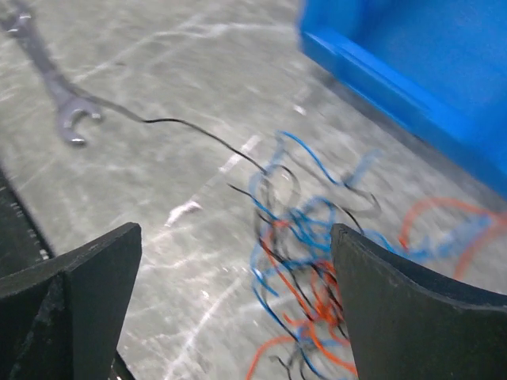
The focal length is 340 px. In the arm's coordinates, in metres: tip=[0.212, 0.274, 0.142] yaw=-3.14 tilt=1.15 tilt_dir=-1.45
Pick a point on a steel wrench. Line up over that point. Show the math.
Steel wrench: at (76, 106)
Where the gripper would land: (282, 254)
Gap right in the image: about -0.207 m
Gap up in the image: about 0.150 m
Image right, in the arm's axes = (cos(yaw), sin(yaw)) = (cos(-3.14), sin(-3.14)) = (-1.000, -0.002)
Image up, in the arm's axes = (-sin(yaw), cos(yaw)) = (0.002, -1.000)
Move = gap right * image right + gap up * image up = -0.207 * (-1.000, -0.002) + 0.150 * (0.002, -1.000) = (0.207, -0.150) m
Target = tip + move = (0.212, 0.274) + (0.207, -0.150) = (0.419, 0.124) m
Length of the move = sqrt(0.207^2 + (-0.150)^2) = 0.256 m
Lined up before moving (within 0.02 m)? 0.256 >= 0.02, so no
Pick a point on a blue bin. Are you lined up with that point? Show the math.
Blue bin: at (461, 63)
Where the gripper would land: (282, 254)
Gap right in the image: about 0.148 m
Gap up in the image: about 0.146 m
Image right, in the arm's axes = (cos(yaw), sin(yaw)) = (cos(-3.14), sin(-3.14)) = (-1.000, -0.002)
Image up, in the arm's axes = (-sin(yaw), cos(yaw)) = (0.002, -1.000)
Move = gap right * image right + gap up * image up = 0.148 * (-1.000, -0.002) + 0.146 * (0.002, -1.000) = (-0.148, -0.146) m
Target = tip + move = (0.212, 0.274) + (-0.148, -0.146) = (0.064, 0.128) m
Length of the move = sqrt((-0.148)^2 + (-0.146)^2) = 0.208 m
Lined up (within 0.02 m)? 0.208 >= 0.02, so no
